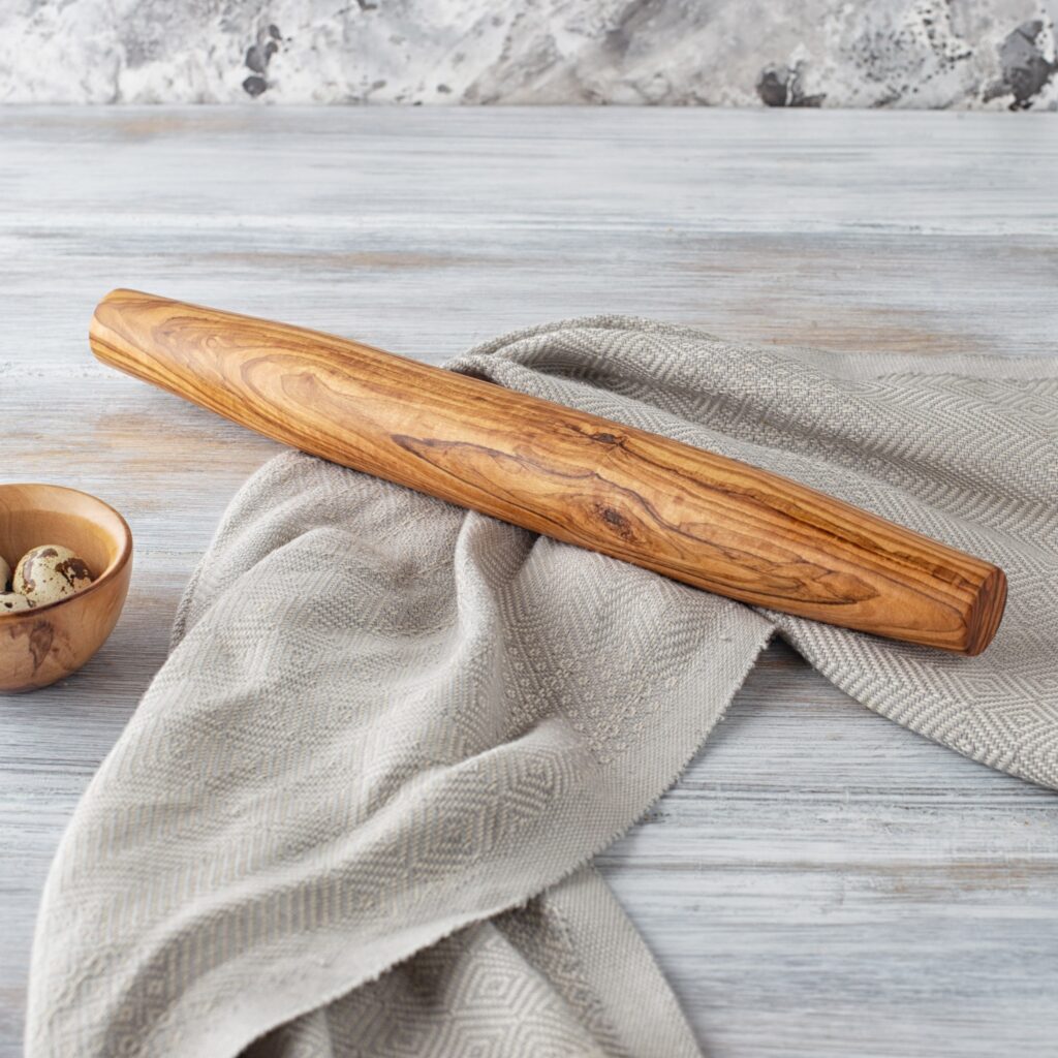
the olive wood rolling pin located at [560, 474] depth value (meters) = 0.856
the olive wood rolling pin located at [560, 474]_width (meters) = 0.052
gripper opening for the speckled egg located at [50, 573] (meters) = 0.023
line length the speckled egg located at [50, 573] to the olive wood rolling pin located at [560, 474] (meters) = 0.218
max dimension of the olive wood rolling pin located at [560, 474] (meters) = 0.411
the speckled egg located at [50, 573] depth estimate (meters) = 0.782
